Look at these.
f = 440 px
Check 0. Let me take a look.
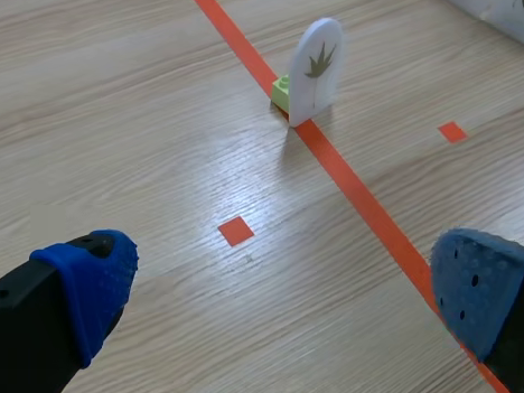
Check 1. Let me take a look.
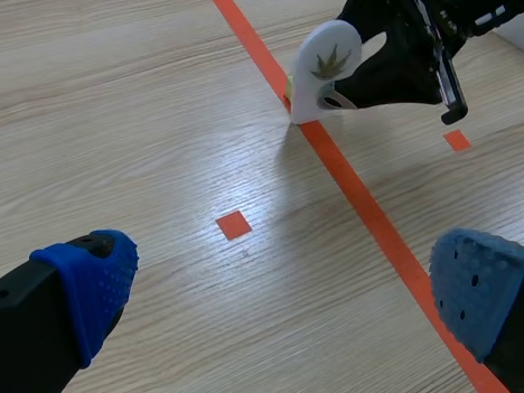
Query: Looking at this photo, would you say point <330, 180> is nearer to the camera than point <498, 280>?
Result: No.
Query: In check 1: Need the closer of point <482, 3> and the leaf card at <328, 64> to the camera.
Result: point <482, 3>
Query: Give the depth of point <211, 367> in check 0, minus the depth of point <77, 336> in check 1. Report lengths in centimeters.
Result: 17.6
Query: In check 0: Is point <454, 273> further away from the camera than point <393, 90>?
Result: No.
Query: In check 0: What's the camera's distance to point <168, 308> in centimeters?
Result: 29.0
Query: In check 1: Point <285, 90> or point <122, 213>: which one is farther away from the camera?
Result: point <285, 90>
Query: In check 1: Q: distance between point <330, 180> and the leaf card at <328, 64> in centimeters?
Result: 8.7
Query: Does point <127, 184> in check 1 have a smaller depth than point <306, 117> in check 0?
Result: Yes.
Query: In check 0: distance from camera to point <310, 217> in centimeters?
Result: 33.6
